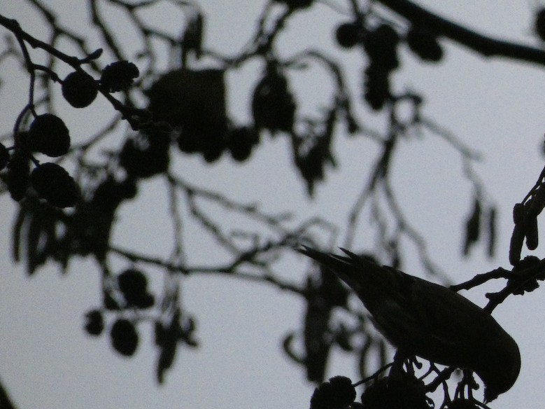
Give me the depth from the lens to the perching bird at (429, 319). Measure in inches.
27.7
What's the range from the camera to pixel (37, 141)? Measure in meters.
0.720
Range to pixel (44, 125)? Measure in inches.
28.3
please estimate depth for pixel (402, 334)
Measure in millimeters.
708
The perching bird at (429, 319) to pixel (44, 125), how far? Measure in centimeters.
19.7
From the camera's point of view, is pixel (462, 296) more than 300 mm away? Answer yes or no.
yes
